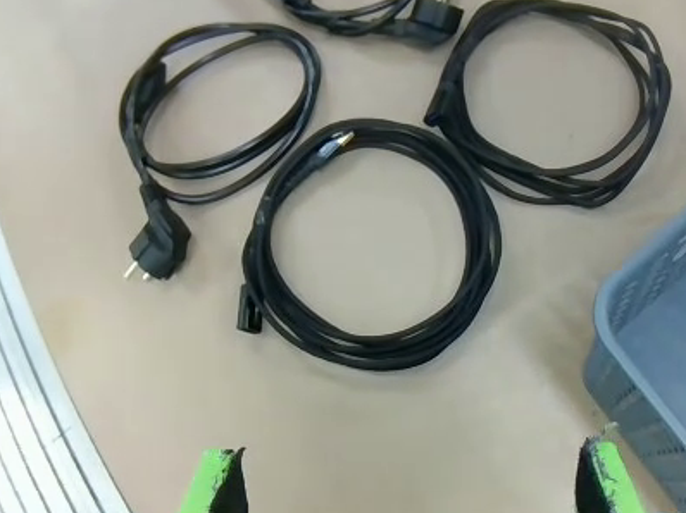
Q: Is the point at (554, 28) more in the foreground than the point at (328, 345)?
[A] Yes
[B] No
A: [B]
Q: Which is at less depth: the point at (659, 271) or the point at (116, 443)?
[A] the point at (659, 271)
[B] the point at (116, 443)
A: [A]
Q: Range to the point at (176, 315)?
[A] 26.2 cm
[B] 10.1 cm
[C] 16.3 cm
[D] 42.2 cm
A: [D]
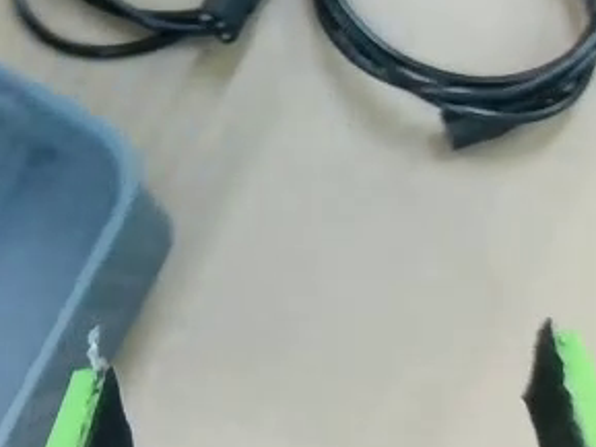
Q: Which is at less depth: the point at (85, 139) or the point at (207, 126)?
[A] the point at (207, 126)
[B] the point at (85, 139)
A: [B]
Q: Range to the point at (149, 421)?
[A] 53.9 cm
[B] 125.5 cm
[C] 35.4 cm
[D] 82.3 cm
A: [C]
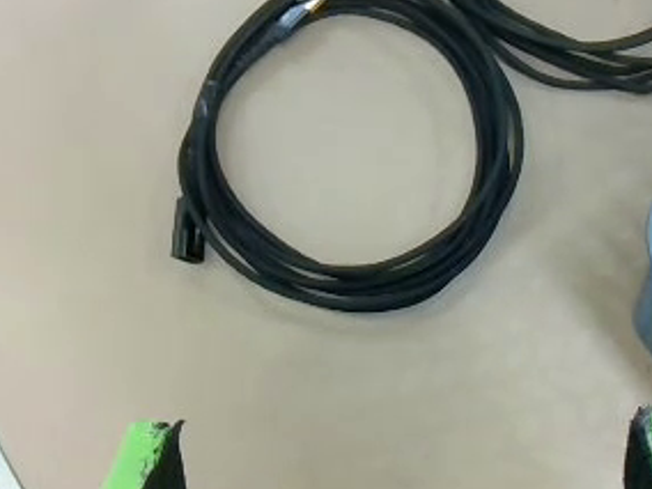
Q: Range to the point at (451, 487)?
[A] 35.3 cm
[B] 64.8 cm
A: [A]
